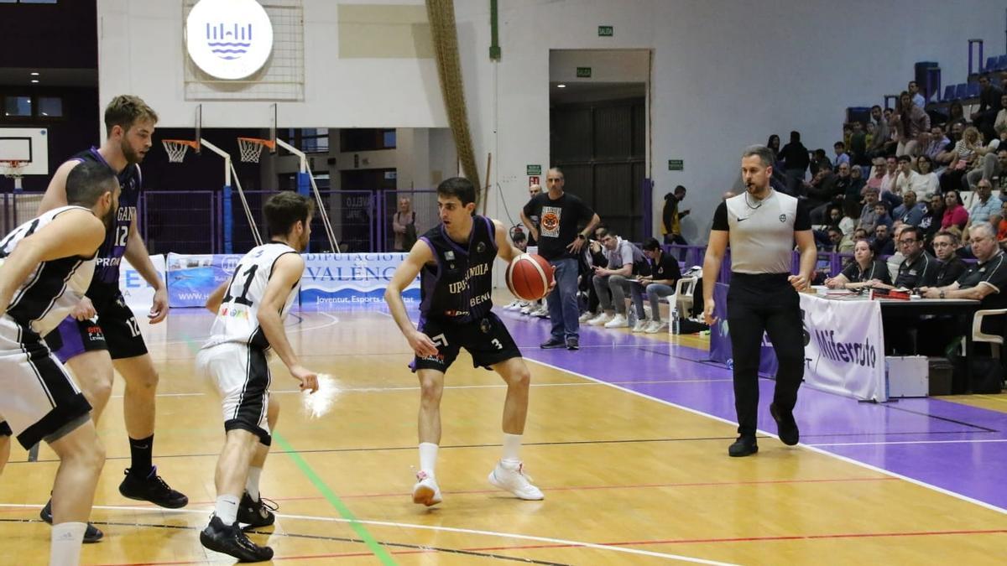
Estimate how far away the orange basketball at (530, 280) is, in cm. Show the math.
Opposite edges: (505, 277), (554, 277)
Real size ≈ 27.8 cm
Size in pixels = 554 - 505 = 49 px
Focal length ≈ 1180 px
Distance from the camera = focal length * real size / size in pixels = 1180 * 27.8 / 49 = 669.5 cm
